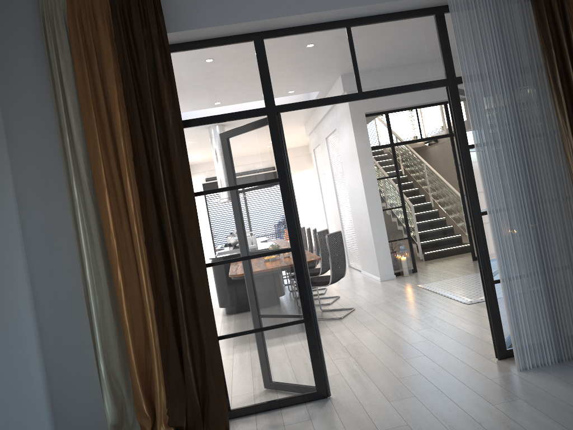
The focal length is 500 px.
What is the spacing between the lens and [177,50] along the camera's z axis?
11.7ft

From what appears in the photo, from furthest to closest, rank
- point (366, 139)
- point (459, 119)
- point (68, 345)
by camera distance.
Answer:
1. point (366, 139)
2. point (459, 119)
3. point (68, 345)

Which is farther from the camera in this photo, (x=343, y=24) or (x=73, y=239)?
(x=343, y=24)

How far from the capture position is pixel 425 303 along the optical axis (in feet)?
19.3

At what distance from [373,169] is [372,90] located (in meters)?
4.35

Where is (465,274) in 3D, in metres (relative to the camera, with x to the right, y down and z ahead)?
(2.61, 1.06, 7.23)

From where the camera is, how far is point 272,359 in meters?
3.56

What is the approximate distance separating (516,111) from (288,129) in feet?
29.4

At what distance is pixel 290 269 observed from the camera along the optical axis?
359cm

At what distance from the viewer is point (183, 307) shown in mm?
3140

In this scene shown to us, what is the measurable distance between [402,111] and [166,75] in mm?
5722

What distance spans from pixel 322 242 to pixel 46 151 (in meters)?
4.35

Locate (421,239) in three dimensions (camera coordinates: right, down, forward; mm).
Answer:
(2652, 747, 9775)

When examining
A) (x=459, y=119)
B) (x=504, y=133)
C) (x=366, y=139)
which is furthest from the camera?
(x=366, y=139)

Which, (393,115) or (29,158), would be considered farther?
(393,115)

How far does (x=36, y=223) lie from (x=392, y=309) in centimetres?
411

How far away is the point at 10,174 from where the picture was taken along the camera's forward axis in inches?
126

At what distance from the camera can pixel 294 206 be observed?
3591 millimetres

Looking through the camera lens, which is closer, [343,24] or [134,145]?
[134,145]

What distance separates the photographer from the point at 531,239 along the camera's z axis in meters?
3.49

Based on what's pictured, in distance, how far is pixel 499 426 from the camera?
2749 mm

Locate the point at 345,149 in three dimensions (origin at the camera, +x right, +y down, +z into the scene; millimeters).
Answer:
(1035, -915, 8696)

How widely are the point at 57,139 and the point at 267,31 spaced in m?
1.64
